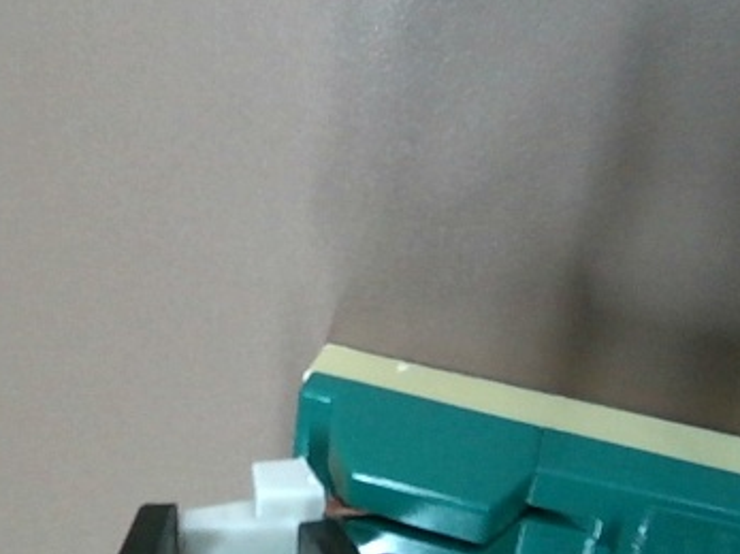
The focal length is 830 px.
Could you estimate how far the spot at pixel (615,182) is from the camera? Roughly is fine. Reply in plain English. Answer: The spot at pixel (615,182) sits about 17 cm away.
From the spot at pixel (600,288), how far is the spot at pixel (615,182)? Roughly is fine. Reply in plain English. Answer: My estimate is 2 cm.
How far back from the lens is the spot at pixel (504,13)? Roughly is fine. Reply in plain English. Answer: It's 17 cm away.
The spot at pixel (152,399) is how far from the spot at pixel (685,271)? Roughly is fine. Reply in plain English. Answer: Somewhere around 13 cm.
